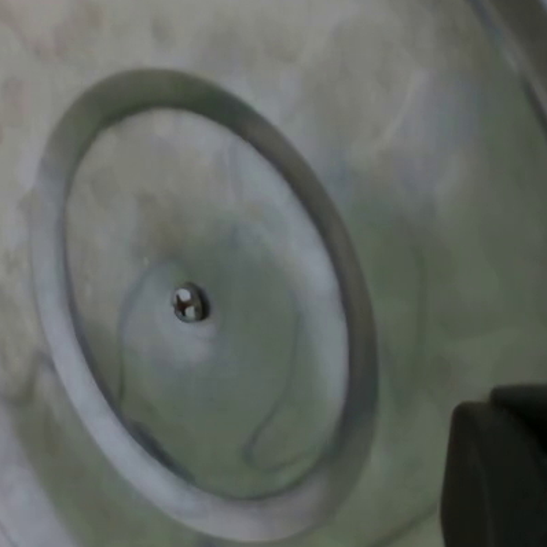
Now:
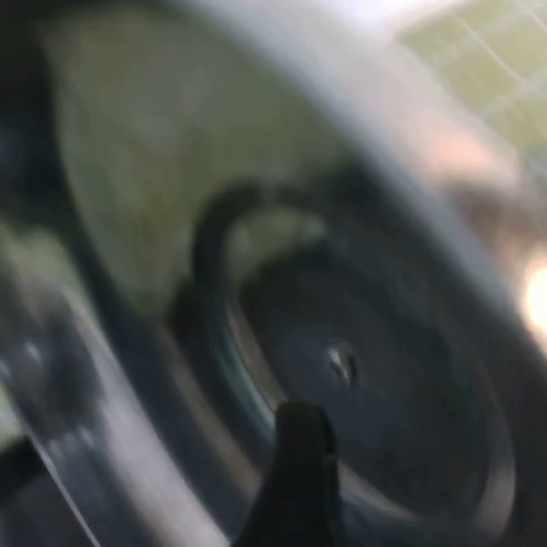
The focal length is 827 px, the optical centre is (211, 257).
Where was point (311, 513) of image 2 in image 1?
on the gripper
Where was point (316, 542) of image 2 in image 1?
on the gripper
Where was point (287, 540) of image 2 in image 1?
on the gripper
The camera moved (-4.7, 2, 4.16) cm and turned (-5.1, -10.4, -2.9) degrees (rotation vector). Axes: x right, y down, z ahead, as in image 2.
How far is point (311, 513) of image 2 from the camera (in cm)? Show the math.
Same point in image 1: it moves with the camera, so can't triangulate
Estimated depth: about 8.3 cm
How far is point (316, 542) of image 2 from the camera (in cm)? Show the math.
Same point in image 1: it moves with the camera, so can't triangulate
Estimated depth: about 7.8 cm
